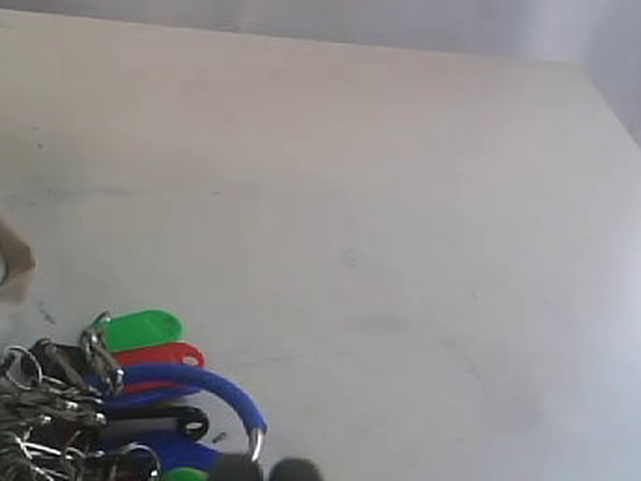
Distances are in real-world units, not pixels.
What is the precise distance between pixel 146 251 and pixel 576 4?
486 millimetres

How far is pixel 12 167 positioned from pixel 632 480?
0.345m

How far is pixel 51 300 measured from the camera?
40.5 cm

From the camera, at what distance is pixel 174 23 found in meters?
0.769

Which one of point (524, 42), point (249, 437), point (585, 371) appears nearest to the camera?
point (249, 437)

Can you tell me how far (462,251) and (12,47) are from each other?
350 mm

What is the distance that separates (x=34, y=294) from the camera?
1.332 feet

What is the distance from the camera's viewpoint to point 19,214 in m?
0.460

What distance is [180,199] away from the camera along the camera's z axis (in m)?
0.491

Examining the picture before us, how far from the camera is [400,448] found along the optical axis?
0.357 metres

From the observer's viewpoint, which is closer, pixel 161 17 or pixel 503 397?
pixel 503 397

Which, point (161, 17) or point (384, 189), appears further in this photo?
point (161, 17)

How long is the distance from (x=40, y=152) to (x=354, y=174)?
0.179 metres

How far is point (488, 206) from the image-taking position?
1.724ft

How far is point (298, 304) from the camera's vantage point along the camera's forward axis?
42.6 cm

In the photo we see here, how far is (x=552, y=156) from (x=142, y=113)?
256 millimetres

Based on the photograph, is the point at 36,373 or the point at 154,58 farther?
the point at 154,58

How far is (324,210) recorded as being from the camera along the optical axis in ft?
1.641

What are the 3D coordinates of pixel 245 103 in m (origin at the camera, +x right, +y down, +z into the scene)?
(-0.049, -0.088, 0.600)

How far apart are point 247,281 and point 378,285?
64 millimetres

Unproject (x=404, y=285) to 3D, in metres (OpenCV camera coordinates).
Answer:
(0.041, 0.022, 0.450)

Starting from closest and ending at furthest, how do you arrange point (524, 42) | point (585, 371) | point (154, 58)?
point (585, 371)
point (154, 58)
point (524, 42)

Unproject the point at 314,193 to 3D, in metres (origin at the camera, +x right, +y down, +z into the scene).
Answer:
(-0.003, -0.026, 0.514)
